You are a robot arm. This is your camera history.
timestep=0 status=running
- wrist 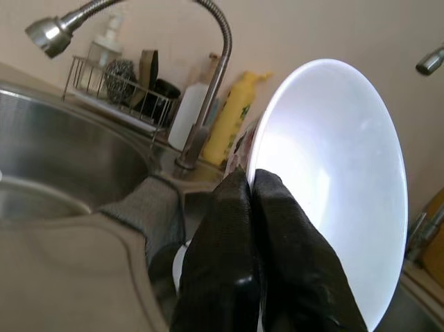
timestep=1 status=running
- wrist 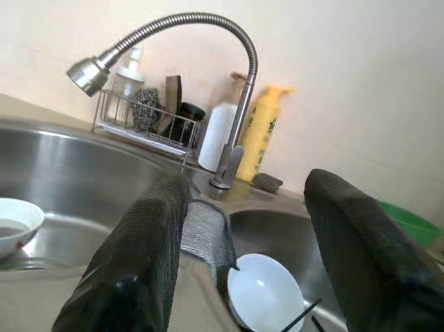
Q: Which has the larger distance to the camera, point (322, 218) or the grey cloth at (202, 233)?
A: Of point (322, 218) and the grey cloth at (202, 233), the camera is farther from the grey cloth at (202, 233).
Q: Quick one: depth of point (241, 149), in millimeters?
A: Looking through the camera, point (241, 149) is about 429mm away.
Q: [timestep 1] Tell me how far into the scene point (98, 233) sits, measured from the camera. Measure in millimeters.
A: By my estimate, point (98, 233) is 491mm from the camera.
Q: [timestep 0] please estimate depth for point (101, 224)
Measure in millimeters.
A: The distance between the lens and point (101, 224) is 246mm.
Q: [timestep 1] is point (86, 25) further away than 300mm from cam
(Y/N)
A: Y
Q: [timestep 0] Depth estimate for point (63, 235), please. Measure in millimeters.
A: Point (63, 235) sits 214mm from the camera.
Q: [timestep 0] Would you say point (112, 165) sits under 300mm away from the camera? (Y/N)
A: N
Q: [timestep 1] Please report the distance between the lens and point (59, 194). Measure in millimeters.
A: By my estimate, point (59, 194) is 485mm from the camera.
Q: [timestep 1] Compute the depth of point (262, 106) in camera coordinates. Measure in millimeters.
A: Point (262, 106) has a depth from the camera of 517mm.
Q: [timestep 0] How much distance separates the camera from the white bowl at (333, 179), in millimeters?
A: The white bowl at (333, 179) has a depth from the camera of 182mm.
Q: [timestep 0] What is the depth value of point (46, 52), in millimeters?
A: In camera coordinates, point (46, 52) has a depth of 321mm.
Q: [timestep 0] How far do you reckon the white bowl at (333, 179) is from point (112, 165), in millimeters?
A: The distance separating the white bowl at (333, 179) and point (112, 165) is roughly 391mm.
